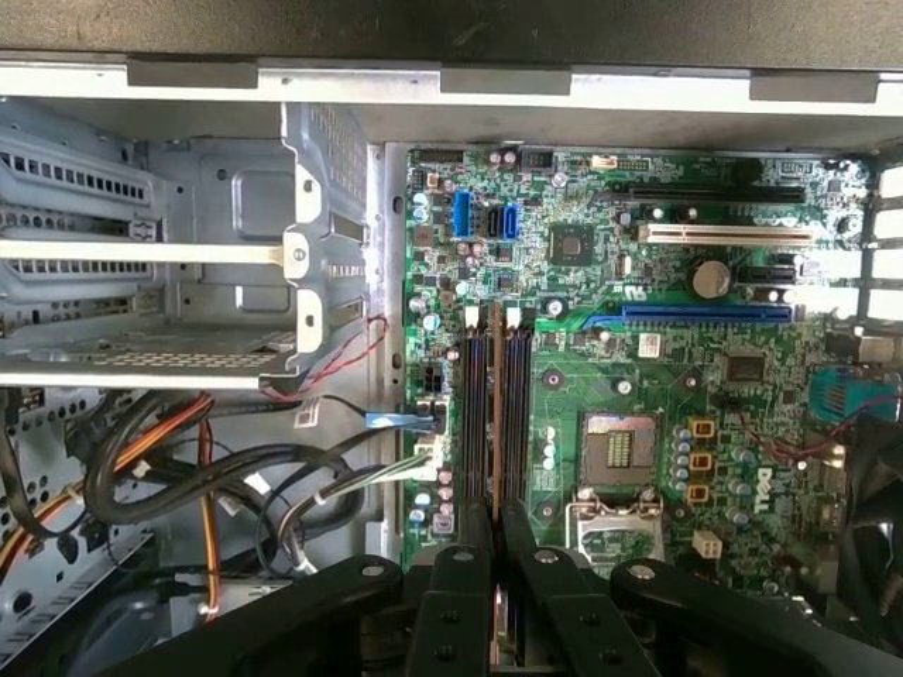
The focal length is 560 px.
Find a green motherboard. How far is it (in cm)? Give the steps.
Pixel: (669, 289)
Edges: (406, 361), (816, 376)
Apparent span = sqrt((816 - 406)^2 + (376 - 361)^2) = 410 px
Actual span ≈ 22.7 cm
Depth = focal length * actual span / apparent span = 560 * 22.7 / 410 = 31.0 cm
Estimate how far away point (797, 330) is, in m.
0.302
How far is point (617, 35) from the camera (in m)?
0.128
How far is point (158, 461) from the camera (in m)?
0.273
